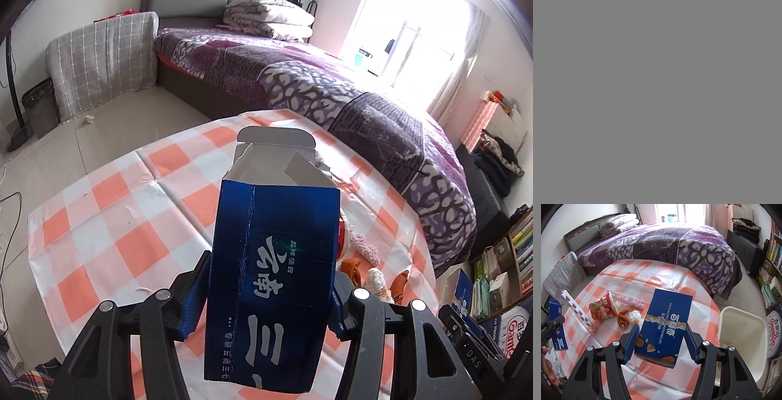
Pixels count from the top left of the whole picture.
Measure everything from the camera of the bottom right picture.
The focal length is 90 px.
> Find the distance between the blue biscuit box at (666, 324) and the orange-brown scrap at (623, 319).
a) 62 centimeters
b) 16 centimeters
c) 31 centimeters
b
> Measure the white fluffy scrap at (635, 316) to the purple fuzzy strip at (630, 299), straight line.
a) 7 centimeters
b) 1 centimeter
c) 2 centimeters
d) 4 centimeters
a
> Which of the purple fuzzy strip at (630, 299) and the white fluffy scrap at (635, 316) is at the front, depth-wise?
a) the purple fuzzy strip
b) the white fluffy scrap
b
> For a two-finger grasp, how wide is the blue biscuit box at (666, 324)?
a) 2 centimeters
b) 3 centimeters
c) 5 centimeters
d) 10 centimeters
c
